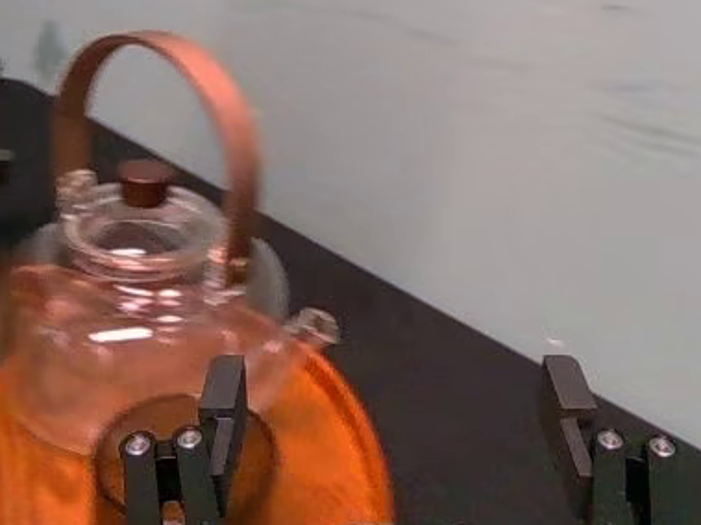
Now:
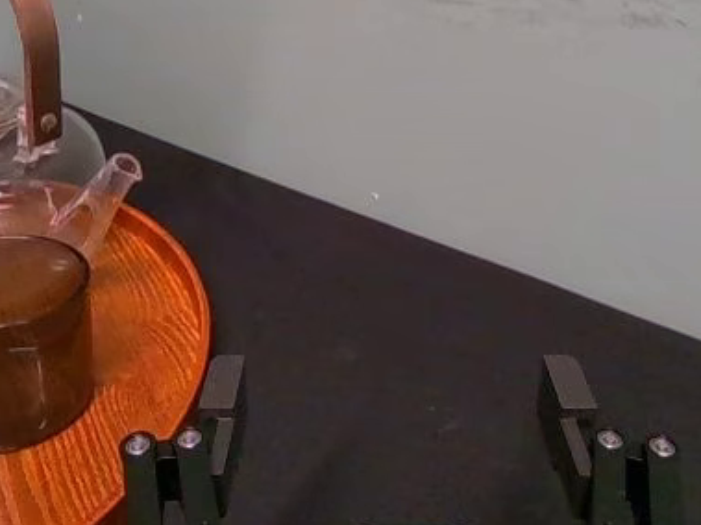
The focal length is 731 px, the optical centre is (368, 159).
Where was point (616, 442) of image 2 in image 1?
on the gripper
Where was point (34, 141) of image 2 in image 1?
[224, 281]
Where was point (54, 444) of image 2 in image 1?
out of view
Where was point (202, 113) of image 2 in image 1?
[370, 226]
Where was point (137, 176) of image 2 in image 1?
[329, 335]
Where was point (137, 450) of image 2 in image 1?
on the gripper
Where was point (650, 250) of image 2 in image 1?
out of view
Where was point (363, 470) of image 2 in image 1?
out of view
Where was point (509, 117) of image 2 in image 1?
out of view
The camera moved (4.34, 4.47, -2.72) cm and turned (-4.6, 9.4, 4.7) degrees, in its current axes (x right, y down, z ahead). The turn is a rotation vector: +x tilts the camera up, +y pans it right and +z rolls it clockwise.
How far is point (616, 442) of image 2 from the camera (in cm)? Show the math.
Same point in image 1: it moves with the camera, so can't triangulate
Estimated depth ≈ 15.1 cm
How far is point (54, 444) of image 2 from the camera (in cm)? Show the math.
Same point in image 1: out of view, so can't triangulate
Estimated depth ≈ 28.7 cm
